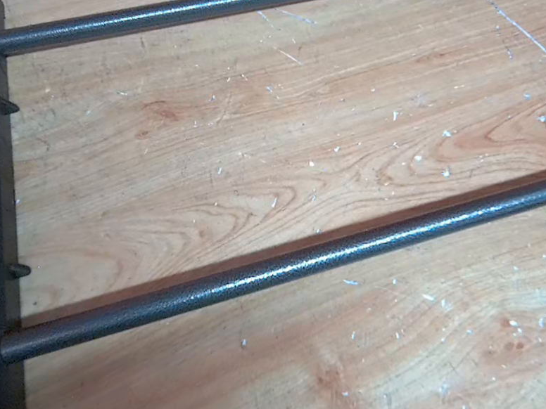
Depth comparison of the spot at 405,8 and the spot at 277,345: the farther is the spot at 405,8.
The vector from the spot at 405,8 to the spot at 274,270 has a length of 22.3 centimetres.
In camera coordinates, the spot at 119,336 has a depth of 22.5 centimetres.
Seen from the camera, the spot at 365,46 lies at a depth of 32.6 centimetres.
